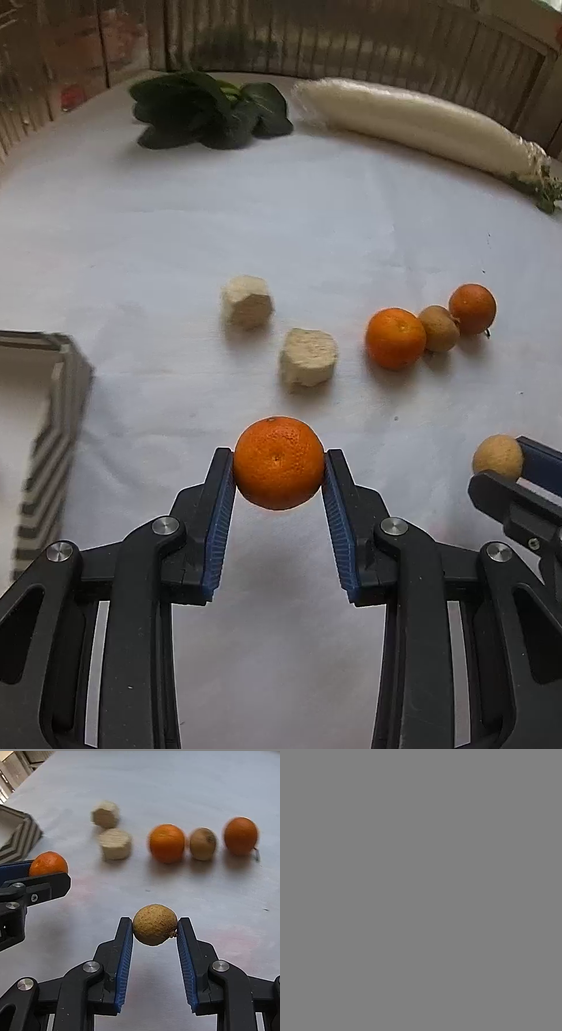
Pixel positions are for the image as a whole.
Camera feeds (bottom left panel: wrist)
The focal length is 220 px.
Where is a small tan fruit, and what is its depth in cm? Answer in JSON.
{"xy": [155, 924], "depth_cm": 11.2}
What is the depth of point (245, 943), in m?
0.142
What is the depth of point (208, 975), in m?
0.075
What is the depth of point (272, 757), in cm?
24.8
